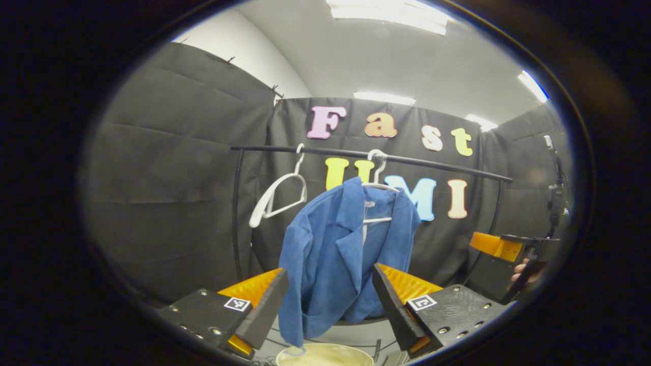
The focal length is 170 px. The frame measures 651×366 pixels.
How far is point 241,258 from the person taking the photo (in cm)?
93.2

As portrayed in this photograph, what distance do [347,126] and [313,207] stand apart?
107.5cm

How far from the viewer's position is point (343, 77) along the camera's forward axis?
2518 mm

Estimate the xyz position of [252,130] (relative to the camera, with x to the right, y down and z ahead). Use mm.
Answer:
(-581, -494, 1132)

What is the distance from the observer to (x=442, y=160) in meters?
0.981

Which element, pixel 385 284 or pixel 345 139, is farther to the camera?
pixel 345 139

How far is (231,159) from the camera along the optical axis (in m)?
0.955

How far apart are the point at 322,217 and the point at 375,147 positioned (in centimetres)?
96.9

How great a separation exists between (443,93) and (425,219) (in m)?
3.022

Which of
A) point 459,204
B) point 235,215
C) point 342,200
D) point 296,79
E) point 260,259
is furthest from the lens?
point 296,79

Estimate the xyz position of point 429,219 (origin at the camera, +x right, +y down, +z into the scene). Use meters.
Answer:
(0.705, 0.261, 0.916)

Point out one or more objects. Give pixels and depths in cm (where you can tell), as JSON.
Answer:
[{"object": "blue jacket", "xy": [335, 253], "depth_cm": 35.1}, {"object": "white hanger", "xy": [377, 219]}, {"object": "black rail", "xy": [365, 154], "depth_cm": 42.6}, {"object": "hamper", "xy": [325, 353]}]

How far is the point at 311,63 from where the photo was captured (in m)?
2.146

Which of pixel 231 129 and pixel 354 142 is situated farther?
pixel 354 142

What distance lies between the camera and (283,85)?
2.027 meters

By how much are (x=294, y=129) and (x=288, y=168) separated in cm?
38.5

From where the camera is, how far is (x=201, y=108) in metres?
0.658

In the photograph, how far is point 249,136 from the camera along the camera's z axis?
1109 mm
